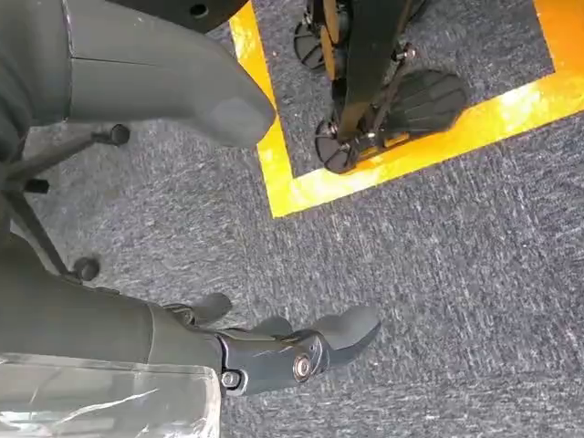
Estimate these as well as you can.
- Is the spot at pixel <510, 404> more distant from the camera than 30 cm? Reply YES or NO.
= YES.
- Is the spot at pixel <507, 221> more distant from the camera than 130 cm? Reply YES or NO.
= NO.
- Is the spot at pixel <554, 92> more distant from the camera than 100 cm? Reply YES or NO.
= NO.
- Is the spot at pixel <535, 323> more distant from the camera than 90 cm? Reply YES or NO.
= NO.
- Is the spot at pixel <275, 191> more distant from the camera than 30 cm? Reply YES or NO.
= YES.
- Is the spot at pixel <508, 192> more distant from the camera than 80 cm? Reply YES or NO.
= NO.
